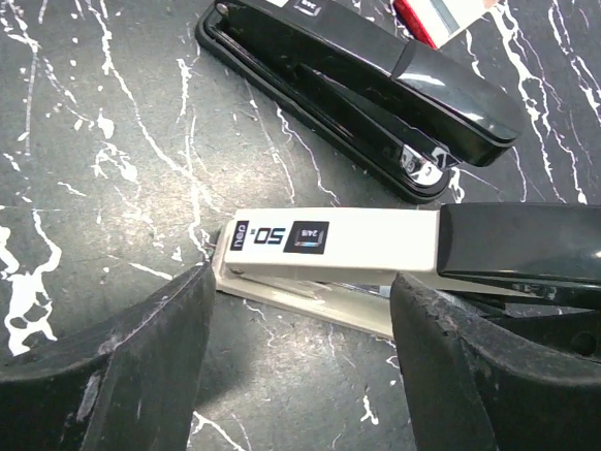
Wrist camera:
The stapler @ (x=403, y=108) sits 10 cm from the gripper's fingertips.
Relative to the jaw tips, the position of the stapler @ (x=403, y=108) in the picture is higher.
